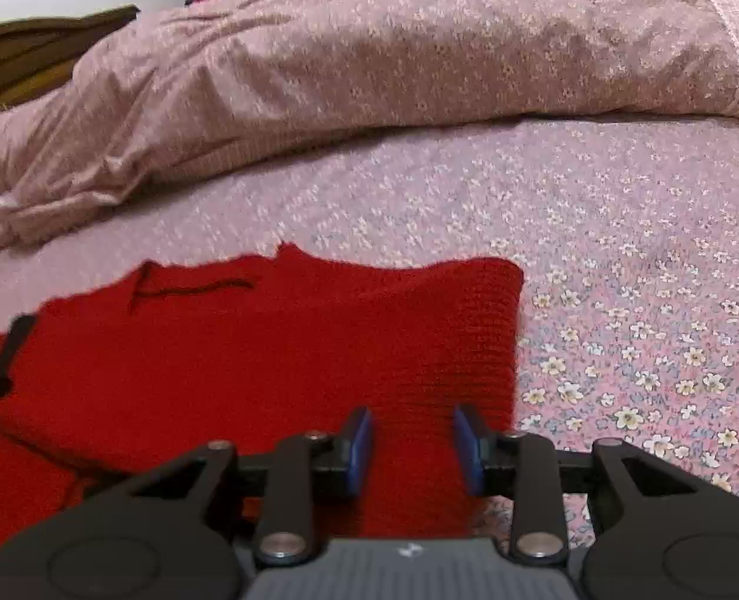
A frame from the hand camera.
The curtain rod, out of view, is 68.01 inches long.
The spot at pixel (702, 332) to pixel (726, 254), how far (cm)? 8.8
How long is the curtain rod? The curtain rod is 68.01 inches long.
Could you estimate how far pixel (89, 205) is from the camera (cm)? 51.4
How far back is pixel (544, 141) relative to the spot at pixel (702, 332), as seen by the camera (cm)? 21.1
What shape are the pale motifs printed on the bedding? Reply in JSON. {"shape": "flower"}
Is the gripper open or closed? It is open.
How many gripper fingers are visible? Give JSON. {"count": 2}
